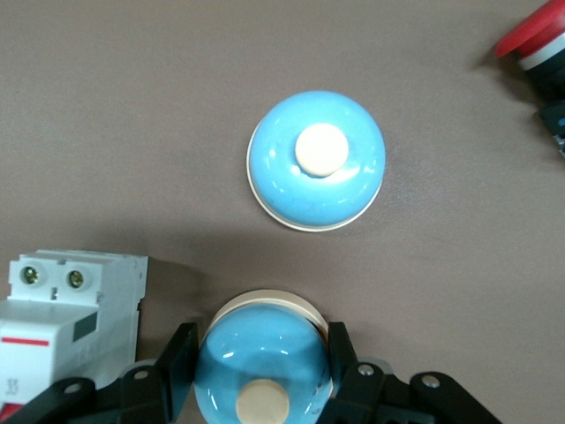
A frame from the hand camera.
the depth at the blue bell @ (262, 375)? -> About 13.0 centimeters.
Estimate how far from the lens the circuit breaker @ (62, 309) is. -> About 11.6 centimeters.
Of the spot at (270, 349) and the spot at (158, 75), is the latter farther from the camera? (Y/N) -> Y.
